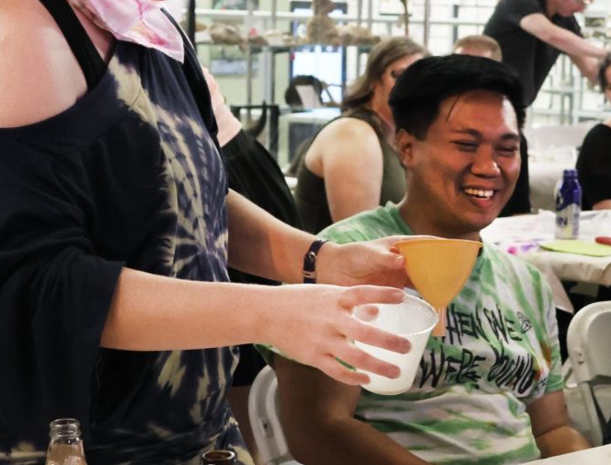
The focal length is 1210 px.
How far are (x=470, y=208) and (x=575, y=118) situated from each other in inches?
299

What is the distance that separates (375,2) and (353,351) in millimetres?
7124

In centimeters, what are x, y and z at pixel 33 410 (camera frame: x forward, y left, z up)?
(154, 34, -22)

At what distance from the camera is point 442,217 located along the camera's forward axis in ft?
7.99

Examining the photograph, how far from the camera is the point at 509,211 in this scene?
557 centimetres

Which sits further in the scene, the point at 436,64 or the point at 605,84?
the point at 605,84

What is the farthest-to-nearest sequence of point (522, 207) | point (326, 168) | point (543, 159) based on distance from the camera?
point (543, 159), point (522, 207), point (326, 168)

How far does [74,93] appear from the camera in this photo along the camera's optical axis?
4.98 ft

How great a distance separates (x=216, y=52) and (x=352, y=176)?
3.13 m

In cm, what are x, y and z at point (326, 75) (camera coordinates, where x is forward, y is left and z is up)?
(773, -13, 101)

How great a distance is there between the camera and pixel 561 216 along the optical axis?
4.73 meters

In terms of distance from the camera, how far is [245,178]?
10.7 ft

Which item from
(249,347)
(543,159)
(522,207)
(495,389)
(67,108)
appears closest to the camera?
(67,108)

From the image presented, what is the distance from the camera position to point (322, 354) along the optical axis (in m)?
1.30

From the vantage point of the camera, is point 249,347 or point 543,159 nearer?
point 249,347

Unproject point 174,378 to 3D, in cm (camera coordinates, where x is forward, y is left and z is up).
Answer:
(165, 18, -20)

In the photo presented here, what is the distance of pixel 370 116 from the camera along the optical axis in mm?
4336

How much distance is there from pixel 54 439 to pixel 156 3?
0.69 m

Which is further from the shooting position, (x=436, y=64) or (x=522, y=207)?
(x=522, y=207)

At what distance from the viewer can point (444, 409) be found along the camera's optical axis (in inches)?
90.3

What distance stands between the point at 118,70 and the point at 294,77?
237 inches

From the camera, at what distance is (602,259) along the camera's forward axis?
4357mm

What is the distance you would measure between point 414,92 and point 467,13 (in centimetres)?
943
